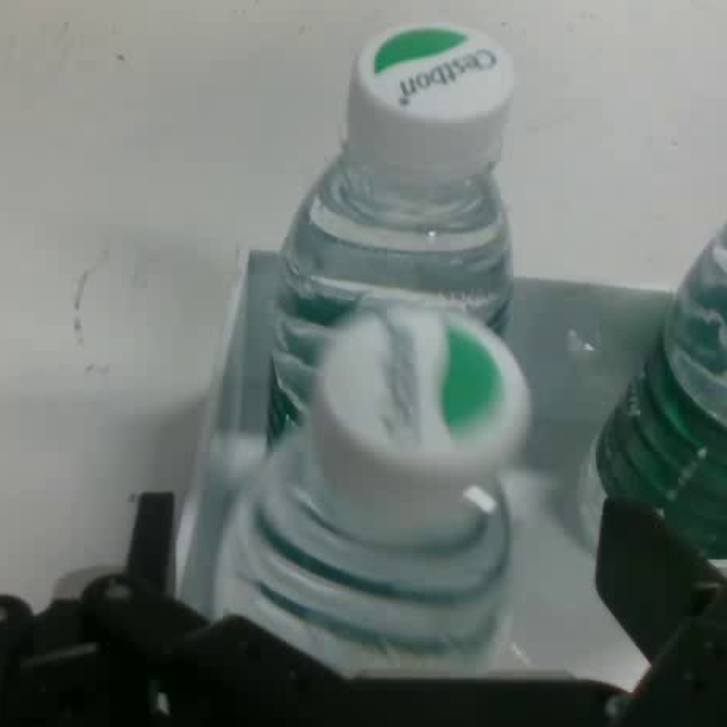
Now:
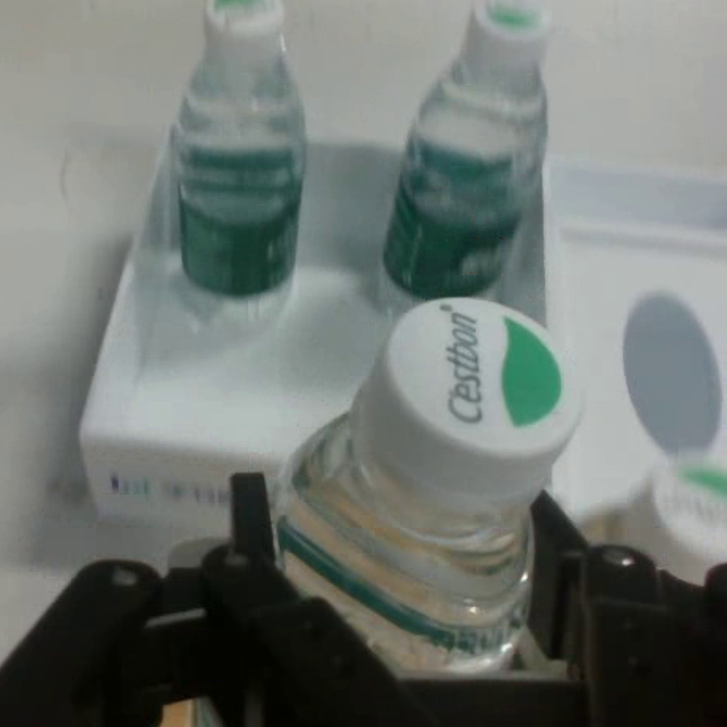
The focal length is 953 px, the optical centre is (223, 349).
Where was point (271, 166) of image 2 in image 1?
hidden
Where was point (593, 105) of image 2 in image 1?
out of view
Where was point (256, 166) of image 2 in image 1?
hidden
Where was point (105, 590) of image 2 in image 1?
on the gripper
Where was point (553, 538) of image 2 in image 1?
on the gripper
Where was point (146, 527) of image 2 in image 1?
out of view
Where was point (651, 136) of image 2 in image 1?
out of view
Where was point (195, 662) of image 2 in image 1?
moved
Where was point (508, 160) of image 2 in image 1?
out of view
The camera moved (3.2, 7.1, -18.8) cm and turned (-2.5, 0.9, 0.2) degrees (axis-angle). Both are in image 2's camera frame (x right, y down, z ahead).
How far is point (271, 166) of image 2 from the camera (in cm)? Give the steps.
Match in image 1: hidden, so can't triangulate
Depth ≈ 42.3 cm
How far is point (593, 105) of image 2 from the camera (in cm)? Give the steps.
Match in image 1: out of view, so can't triangulate
Depth ≈ 62.3 cm
